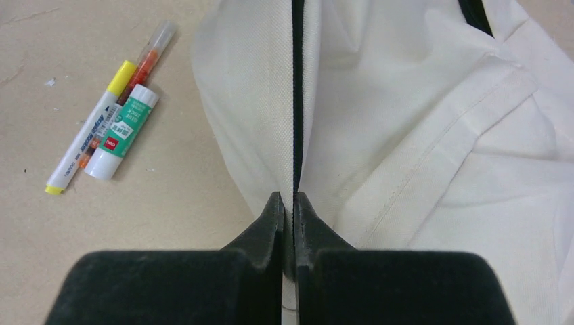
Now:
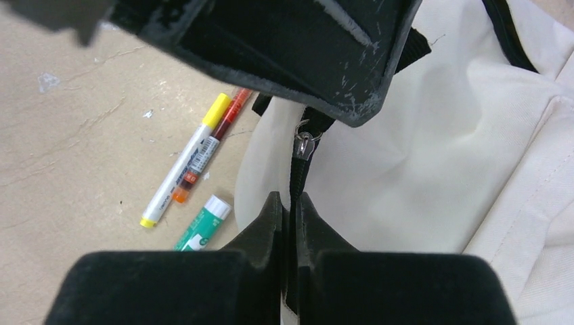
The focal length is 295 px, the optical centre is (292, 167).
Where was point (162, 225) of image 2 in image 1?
[70, 192]
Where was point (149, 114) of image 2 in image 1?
[51, 82]
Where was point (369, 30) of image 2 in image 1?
moved
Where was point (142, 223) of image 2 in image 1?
[47, 190]
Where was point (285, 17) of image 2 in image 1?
moved
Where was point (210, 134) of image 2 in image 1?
[115, 101]
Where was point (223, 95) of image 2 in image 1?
[127, 62]
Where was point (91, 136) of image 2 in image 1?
out of view
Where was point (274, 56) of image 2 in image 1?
moved
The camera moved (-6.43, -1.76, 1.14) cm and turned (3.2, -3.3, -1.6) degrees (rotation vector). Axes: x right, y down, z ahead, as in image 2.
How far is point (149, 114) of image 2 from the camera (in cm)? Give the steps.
Match in image 1: (51, 82)
Lens distortion: small
Without the rotation = (51, 82) rotated by (-3.2, 3.3, 1.6) degrees = (83, 97)
Parallax in x = 83 - 149 = -66 px
Pixels from centre = 83 - 292 = -209 px
Depth = (focal length * move right - pixels from centre * move ahead) / parallax = (295 * (-6.43) - (-209) * 1.14) / (-66) = (-1896.85 - (-238.26)) / (-66) = -1658.59 / (-66) = 25.1 cm
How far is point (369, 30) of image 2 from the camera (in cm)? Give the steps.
Match in image 1: it moved, so can't triangulate
Depth by eye: about 7.4 cm
